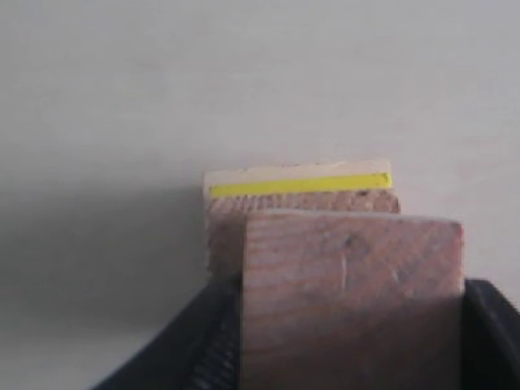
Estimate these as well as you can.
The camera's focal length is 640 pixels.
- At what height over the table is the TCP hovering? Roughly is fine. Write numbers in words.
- Twenty-two centimetres
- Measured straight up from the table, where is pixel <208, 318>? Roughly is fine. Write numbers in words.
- Twenty-four centimetres
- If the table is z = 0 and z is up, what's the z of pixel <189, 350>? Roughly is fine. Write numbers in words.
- Twenty-five centimetres
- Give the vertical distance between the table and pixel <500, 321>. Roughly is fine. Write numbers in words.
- Twenty-four centimetres
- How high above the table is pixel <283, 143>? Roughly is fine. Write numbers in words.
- Zero centimetres
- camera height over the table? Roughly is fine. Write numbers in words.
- Thirty-four centimetres
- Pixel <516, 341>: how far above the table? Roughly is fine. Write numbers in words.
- Twenty-five centimetres
